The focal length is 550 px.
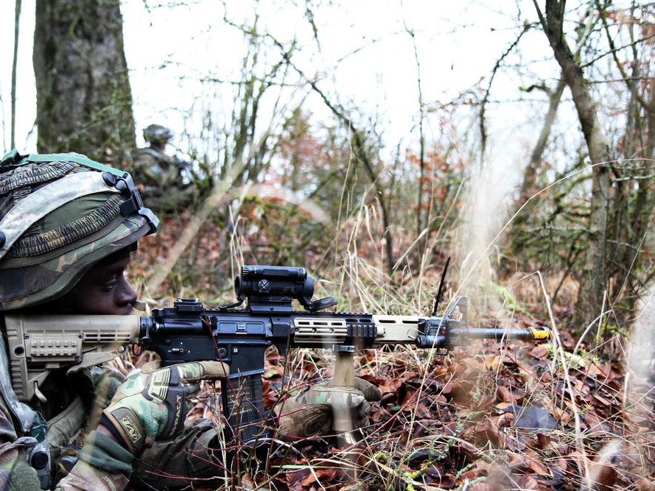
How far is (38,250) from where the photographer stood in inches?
94.4

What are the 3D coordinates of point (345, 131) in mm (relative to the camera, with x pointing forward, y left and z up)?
(6517, -216, 1341)

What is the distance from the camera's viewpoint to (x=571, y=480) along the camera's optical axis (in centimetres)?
237

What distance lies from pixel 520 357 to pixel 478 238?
0.82 metres

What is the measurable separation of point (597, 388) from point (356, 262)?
1.82 metres

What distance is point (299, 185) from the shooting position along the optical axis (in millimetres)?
12488

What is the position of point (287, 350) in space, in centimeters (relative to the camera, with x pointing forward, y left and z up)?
(299, 21, -56)

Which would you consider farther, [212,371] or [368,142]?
[368,142]

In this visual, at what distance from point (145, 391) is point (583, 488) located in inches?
77.6

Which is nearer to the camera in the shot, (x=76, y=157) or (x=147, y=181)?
(x=76, y=157)

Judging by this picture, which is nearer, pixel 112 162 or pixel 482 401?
pixel 482 401

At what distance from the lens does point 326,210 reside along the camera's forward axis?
764 centimetres

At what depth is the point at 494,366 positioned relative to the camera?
3527mm

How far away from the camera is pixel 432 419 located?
10.4ft

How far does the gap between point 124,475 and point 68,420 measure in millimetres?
636

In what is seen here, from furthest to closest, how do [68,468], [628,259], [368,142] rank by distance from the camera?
[368,142]
[628,259]
[68,468]

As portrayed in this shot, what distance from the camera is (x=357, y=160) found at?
17.9ft

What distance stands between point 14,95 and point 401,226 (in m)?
4.34

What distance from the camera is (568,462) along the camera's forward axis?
8.63ft

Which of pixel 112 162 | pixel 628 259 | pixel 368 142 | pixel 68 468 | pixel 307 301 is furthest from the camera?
pixel 112 162

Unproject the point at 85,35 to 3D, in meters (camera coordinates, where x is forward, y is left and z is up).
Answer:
(7.76, 3.40, 2.95)

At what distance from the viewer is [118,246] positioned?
257 centimetres

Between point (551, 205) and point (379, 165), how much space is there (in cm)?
228
